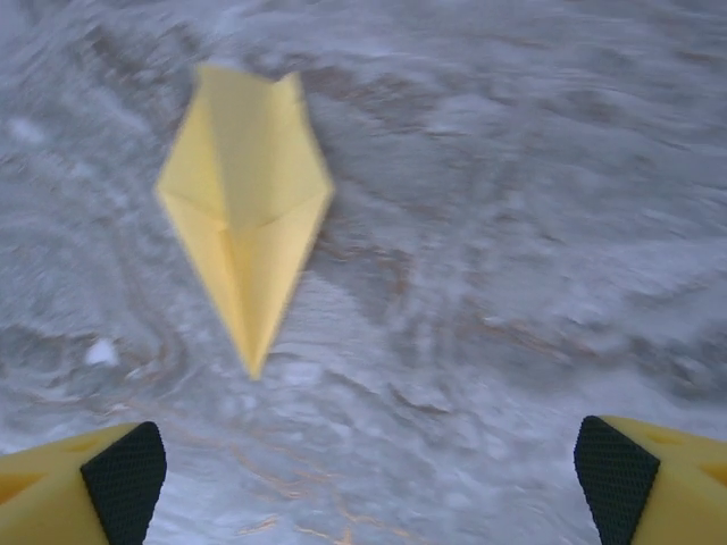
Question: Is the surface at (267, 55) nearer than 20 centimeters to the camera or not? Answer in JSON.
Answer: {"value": false}

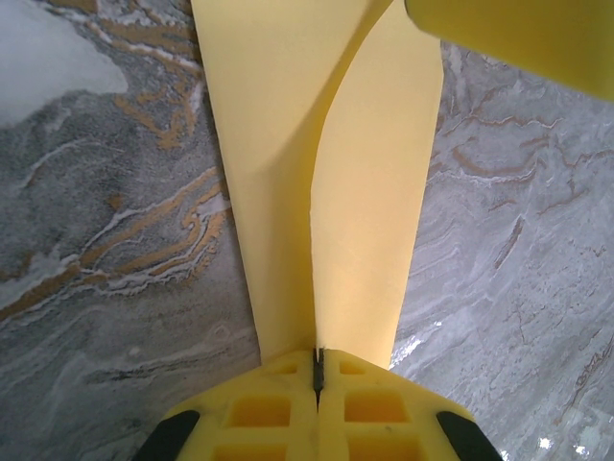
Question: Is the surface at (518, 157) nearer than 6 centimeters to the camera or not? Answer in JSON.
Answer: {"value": false}

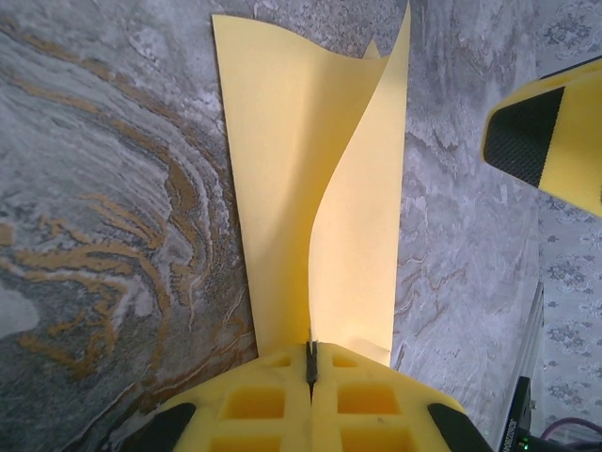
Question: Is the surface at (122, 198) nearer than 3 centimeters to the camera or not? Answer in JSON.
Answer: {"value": false}

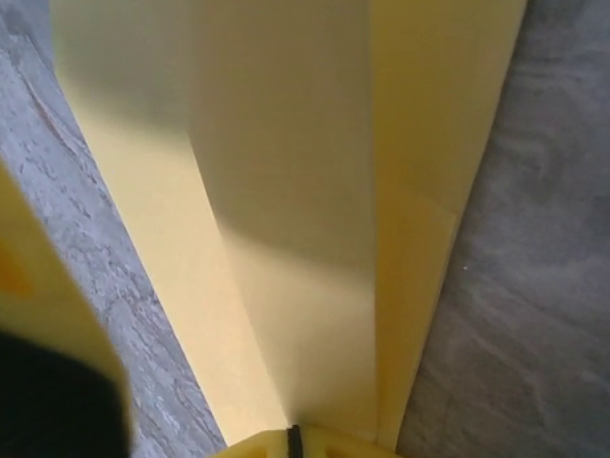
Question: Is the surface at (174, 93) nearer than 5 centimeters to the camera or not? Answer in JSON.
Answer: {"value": false}

